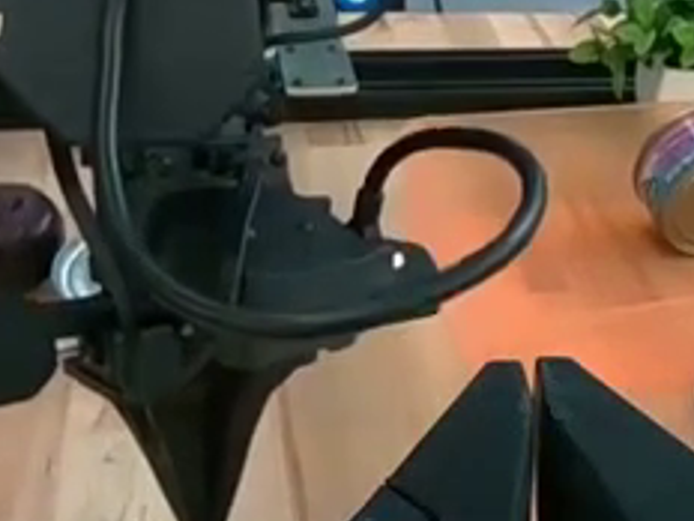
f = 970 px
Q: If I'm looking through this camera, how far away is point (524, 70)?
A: Approximately 729 millimeters
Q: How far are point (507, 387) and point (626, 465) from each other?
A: Approximately 20 millimeters
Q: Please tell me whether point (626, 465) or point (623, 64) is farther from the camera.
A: Point (623, 64)
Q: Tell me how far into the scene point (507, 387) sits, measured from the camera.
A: Approximately 95 millimeters
